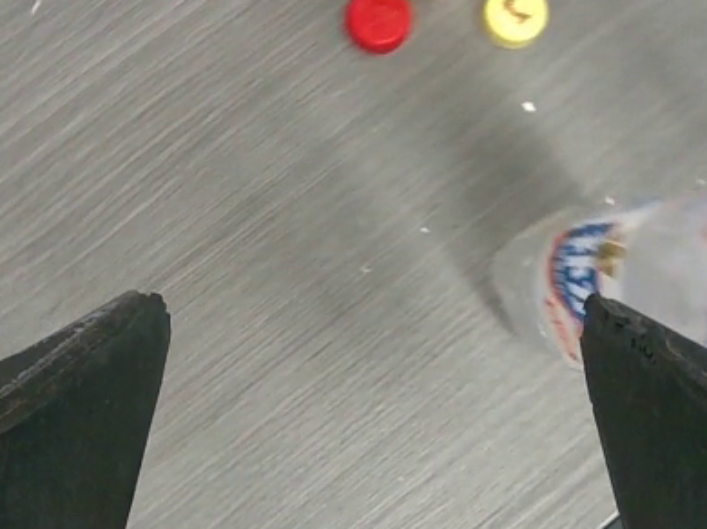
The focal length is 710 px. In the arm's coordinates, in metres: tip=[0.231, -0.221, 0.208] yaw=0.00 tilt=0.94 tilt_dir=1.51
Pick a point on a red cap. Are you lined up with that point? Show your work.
Red cap: at (377, 22)
Spot straight below the gripper: (343, 289)
Offset right in the picture ≈ 0.015 m
Offset up in the picture ≈ 0.126 m
Picture right, in the arm's axes = (cos(yaw), sin(yaw)) = (cos(0.00), sin(0.00)) = (1.000, 0.000)
Picture up, in the arm's axes = (-sin(yaw), cos(yaw)) = (0.000, 1.000)
Move = offset right × picture right + offset up × picture up = 0.015 × (1.000, 0.000) + 0.126 × (0.000, 1.000) = (0.015, 0.126) m
Goal = tip + move = (0.231, -0.221) + (0.015, 0.126) = (0.246, -0.095) m
Distance to move = √(0.015² + 0.126²) = 0.127 m
Lined up (within 0.02 m)? 0.127 ≥ 0.02, so no
